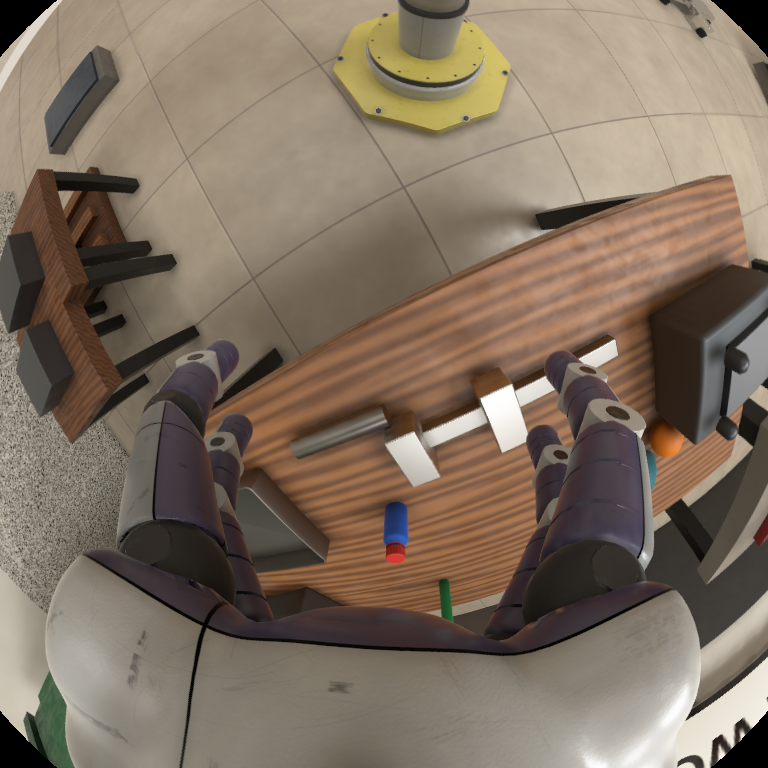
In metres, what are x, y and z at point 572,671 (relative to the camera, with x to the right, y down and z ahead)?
(0.028, 0.043, 0.024)

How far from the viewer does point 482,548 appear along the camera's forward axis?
0.443 meters

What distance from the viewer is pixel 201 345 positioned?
107.7 cm

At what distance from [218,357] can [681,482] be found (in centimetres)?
78.5

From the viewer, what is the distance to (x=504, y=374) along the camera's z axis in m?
0.291

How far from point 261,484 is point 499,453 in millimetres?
310

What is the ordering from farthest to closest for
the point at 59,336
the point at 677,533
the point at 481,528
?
1. the point at 677,533
2. the point at 59,336
3. the point at 481,528

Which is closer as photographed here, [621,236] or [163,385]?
[163,385]

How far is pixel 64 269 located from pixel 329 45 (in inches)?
44.16

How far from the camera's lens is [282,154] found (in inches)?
30.71

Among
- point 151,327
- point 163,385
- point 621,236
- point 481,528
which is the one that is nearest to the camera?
point 163,385

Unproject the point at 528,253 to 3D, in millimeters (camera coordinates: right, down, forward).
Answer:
(143, -130, 259)

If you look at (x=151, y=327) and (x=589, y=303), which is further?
(x=151, y=327)

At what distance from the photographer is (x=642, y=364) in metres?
0.298

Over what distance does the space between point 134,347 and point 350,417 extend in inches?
54.56

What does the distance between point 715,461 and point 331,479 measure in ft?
2.680

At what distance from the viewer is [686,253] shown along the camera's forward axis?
0.752 feet

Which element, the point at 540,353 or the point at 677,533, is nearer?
the point at 540,353

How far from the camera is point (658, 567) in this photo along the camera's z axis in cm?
131.1

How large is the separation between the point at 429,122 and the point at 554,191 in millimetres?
481

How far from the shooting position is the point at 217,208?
0.855 m

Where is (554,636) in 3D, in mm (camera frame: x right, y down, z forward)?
(28, 42, 32)

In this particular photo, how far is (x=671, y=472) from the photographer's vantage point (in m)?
0.377
